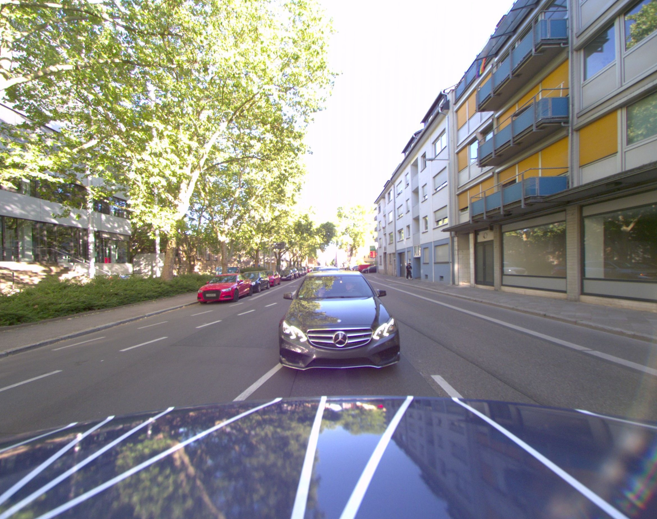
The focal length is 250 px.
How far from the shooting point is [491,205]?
11446mm

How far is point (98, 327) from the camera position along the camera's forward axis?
7772 millimetres

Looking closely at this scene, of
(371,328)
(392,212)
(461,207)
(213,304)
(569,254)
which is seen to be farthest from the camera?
(392,212)

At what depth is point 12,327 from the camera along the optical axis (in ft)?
22.5

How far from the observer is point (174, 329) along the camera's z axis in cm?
747

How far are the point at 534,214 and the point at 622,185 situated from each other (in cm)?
395

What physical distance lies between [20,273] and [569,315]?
2439 cm

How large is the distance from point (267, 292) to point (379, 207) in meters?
30.4

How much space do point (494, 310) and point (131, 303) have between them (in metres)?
15.0

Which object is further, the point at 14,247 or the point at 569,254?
the point at 14,247

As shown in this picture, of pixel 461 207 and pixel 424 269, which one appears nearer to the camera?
pixel 461 207

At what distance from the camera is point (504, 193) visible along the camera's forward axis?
1060 cm

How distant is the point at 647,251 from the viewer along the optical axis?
13001 mm

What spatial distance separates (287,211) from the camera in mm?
31634

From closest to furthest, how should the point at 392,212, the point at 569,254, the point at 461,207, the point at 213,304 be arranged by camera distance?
the point at 569,254
the point at 213,304
the point at 461,207
the point at 392,212

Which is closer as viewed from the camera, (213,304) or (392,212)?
(213,304)

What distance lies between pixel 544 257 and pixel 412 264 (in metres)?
13.8

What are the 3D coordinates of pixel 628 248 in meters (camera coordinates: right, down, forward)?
(14.93, -0.54, 12.98)

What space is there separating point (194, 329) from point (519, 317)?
10.2 meters

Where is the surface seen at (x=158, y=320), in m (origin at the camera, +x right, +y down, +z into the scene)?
(-6.28, 2.24, 9.19)

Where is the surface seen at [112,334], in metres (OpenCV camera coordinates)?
(-6.34, 2.19, 7.31)

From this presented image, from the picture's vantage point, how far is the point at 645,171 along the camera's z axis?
6.36 meters

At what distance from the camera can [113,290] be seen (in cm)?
1125
